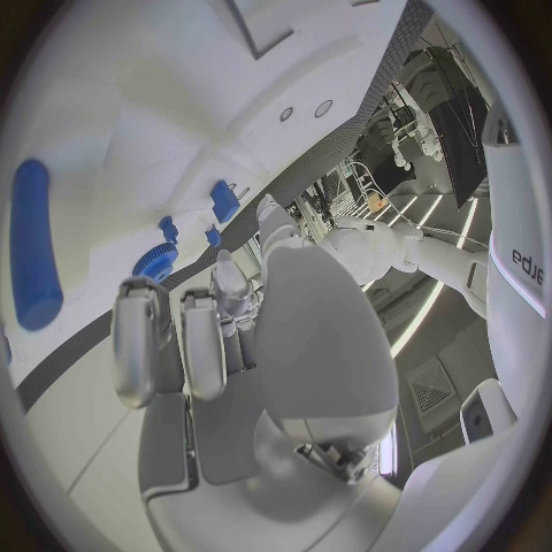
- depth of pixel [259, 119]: 0.091 m.
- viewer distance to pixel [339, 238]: 0.203 m.
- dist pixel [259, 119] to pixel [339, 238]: 0.160 m.
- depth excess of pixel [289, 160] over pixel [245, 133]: 0.094 m.
